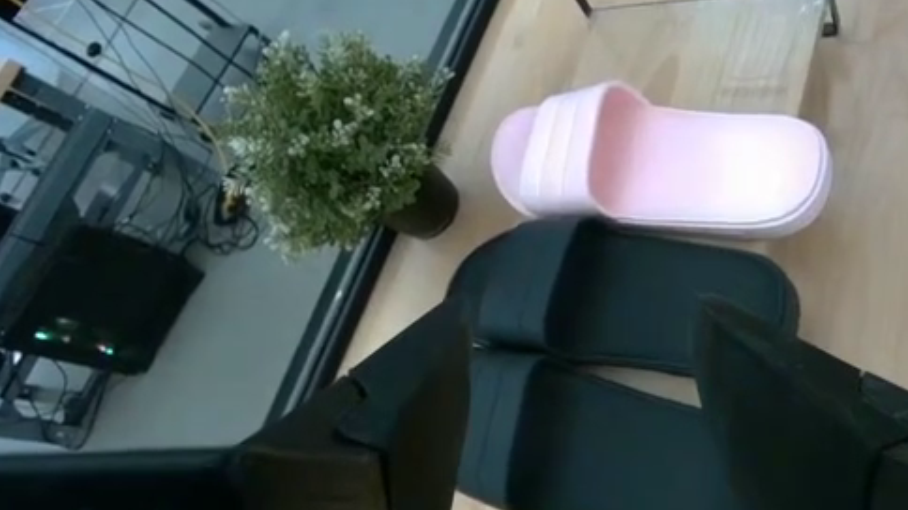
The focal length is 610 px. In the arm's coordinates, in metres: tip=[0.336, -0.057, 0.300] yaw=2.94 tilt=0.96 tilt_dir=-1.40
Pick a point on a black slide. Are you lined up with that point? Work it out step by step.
Black slide: at (586, 289)
Going straight down, the gripper lands at: (789, 479)
Gap right in the image ≈ -0.092 m
Gap up in the image ≈ 0.110 m
Image right, in the arm's axes = (cos(yaw), sin(yaw)) = (cos(2.94), sin(2.94)) = (-0.980, 0.200)
Image up, in the arm's axes = (-sin(yaw), cos(yaw)) = (-0.200, -0.980)
Move = gap right × image right + gap up × image up = -0.092 × (-0.980, 0.200) + 0.110 × (-0.200, -0.980) = (0.068, -0.126) m
New position = tip + move = (0.336, -0.057) + (0.068, -0.126) = (0.404, -0.183) m
Distance to move = √(0.068² + (-0.126)²) = 0.143 m
Lined up (within 0.02 m)? 0.143 ≥ 0.02, so no
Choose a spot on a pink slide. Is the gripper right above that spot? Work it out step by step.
Pink slide: at (620, 158)
Going straight down, the gripper lands at: (789, 479)
Gap right in the image ≈ -0.060 m
Gap up in the image ≈ 0.198 m
Image right, in the arm's axes = (cos(yaw), sin(yaw)) = (cos(2.94), sin(2.94)) = (-0.980, 0.200)
Image up, in the arm's axes = (-sin(yaw), cos(yaw)) = (-0.200, -0.980)
Move = gap right × image right + gap up × image up = -0.060 × (-0.980, 0.200) + 0.198 × (-0.200, -0.980) = (0.019, -0.206) m
New position = tip + move = (0.336, -0.057) + (0.019, -0.206) = (0.355, -0.263) m
Distance to move = √(0.019² + (-0.206)²) = 0.207 m
Lined up (within 0.02 m)? 0.207 ≥ 0.02, so no
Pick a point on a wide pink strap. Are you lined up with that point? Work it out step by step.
Wide pink strap: at (552, 186)
Going straight down, the gripper lands at: (789, 479)
Gap right in the image ≈ -0.105 m
Gap up in the image ≈ 0.181 m
Image right, in the arm's axes = (cos(yaw), sin(yaw)) = (cos(2.94), sin(2.94)) = (-0.980, 0.200)
Image up, in the arm's axes = (-sin(yaw), cos(yaw)) = (-0.200, -0.980)
Move = gap right × image right + gap up × image up = -0.105 × (-0.980, 0.200) + 0.181 × (-0.200, -0.980) = (0.067, -0.198) m
New position = tip + move = (0.336, -0.057) + (0.067, -0.198) = (0.403, -0.255) m
Distance to move = √(0.067² + (-0.198)²) = 0.209 m
Lined up (within 0.02 m)? 0.209 ≥ 0.02, so no
